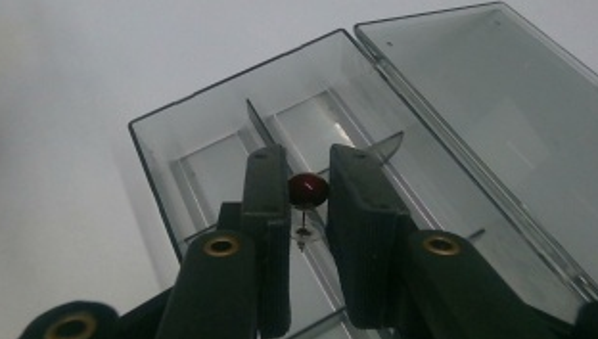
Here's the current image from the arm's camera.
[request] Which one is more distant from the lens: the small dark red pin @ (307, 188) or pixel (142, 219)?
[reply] pixel (142, 219)
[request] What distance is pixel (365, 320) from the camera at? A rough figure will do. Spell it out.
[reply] eight centimetres
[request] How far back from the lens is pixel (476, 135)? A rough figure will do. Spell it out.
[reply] twenty-four centimetres
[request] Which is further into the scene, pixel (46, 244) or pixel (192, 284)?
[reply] pixel (46, 244)
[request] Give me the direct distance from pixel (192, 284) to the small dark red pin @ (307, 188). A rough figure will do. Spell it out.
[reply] four centimetres
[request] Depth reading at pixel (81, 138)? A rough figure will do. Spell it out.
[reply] twenty-five centimetres
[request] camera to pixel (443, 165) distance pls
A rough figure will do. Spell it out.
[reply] nineteen centimetres
